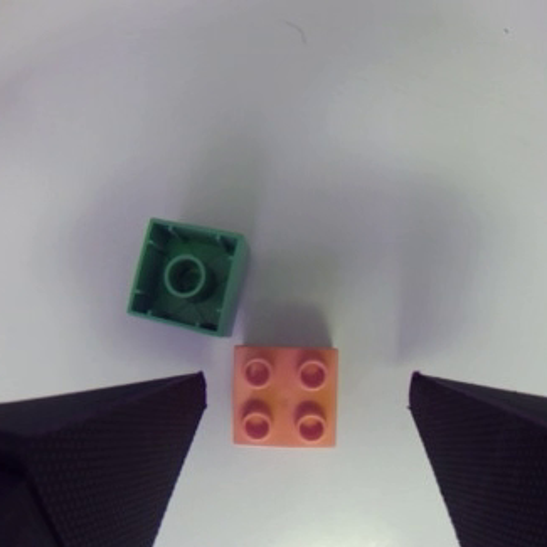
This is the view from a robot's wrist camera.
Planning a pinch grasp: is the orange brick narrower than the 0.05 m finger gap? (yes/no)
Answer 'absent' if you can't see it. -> Yes.
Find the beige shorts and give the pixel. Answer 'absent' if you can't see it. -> absent
